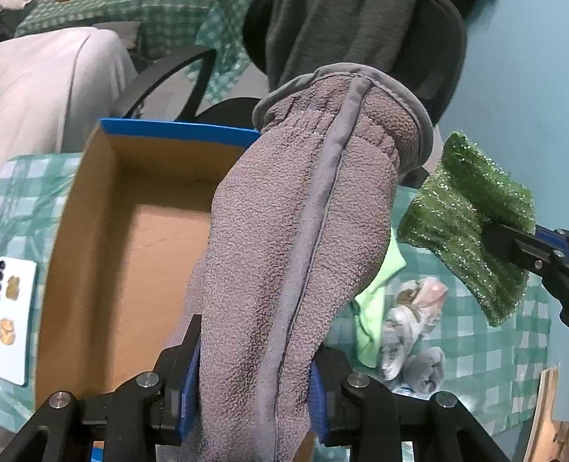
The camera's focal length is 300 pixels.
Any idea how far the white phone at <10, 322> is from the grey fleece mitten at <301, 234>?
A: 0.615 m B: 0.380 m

B: 0.380 m

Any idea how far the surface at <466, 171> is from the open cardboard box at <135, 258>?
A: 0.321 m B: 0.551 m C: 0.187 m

A: 0.321 m

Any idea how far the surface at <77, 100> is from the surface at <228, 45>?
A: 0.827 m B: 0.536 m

A: 0.827 m

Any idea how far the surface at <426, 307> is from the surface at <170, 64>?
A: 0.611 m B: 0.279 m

A: 0.611 m

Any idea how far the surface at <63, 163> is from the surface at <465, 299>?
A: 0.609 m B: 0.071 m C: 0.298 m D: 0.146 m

A: 0.609 m

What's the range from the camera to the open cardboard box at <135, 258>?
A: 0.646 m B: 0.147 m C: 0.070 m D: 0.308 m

D: 0.308 m

